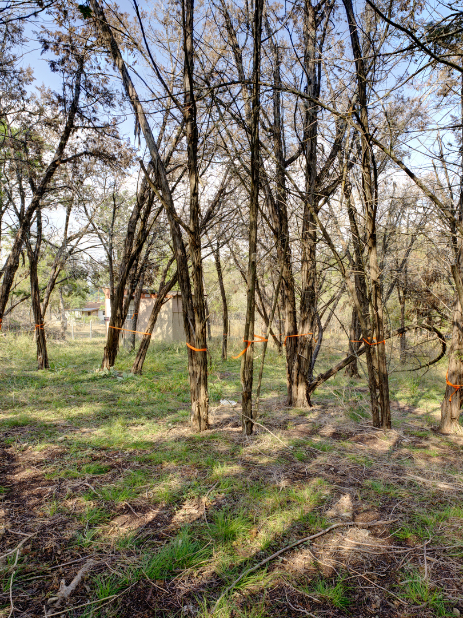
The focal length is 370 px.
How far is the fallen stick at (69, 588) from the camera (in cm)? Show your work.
Edges: (92, 558), (54, 604)
Physical span ~ 28.5 cm
Span in pixels = sqrt((92 - 54)**2 + (604 - 558)**2) = 60 px
Depth = focal length * physical span / span in pixels = 370 * 28.5 / 60 = 175.8 cm
